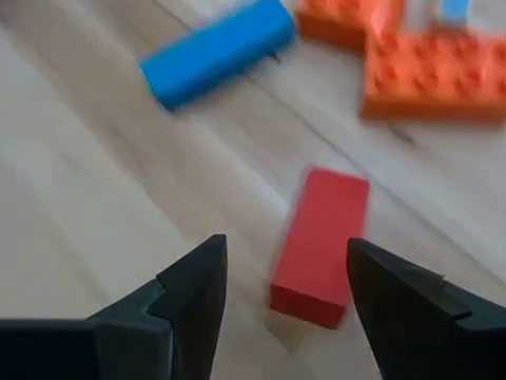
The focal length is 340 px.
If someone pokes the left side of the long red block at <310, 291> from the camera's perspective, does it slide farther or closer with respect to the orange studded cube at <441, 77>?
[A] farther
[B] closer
B
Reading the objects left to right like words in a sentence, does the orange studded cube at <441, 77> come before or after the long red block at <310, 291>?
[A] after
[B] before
A
